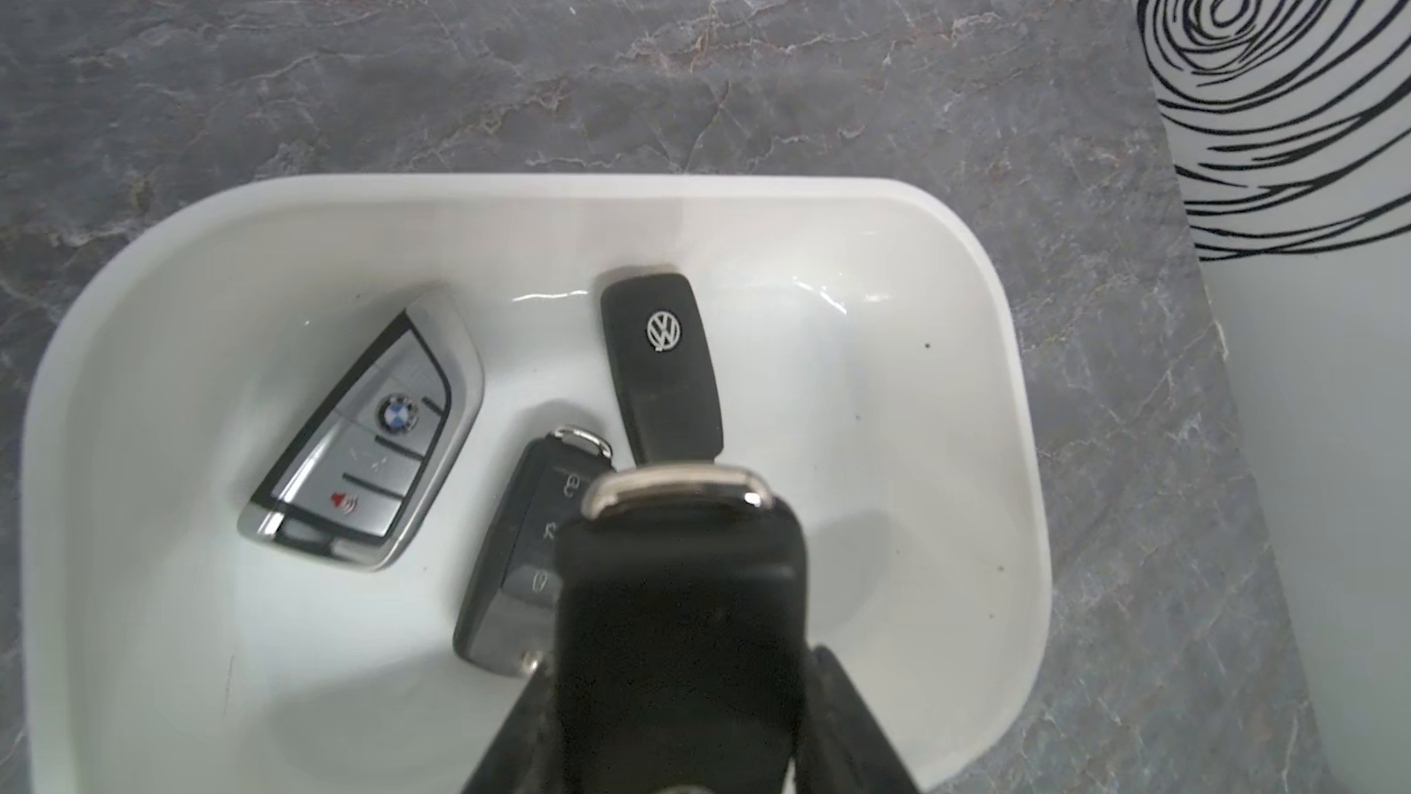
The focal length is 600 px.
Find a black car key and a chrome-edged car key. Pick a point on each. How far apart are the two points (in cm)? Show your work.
Black car key: pixel (503, 636), depth ~ 17.1 cm
Chrome-edged car key: pixel (343, 499), depth ~ 16.3 cm
Offset in the image plane ~ 5.7 cm
Depth offset = 17.1 - 16.3 = 0.8 cm
Total distance = sqrt(offset in the image plane**2 + depth offset**2) = sqrt(5.7**2 + 0.8**2) = 5.8 cm
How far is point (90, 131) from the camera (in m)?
0.164
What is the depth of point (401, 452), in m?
0.170
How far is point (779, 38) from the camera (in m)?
0.256
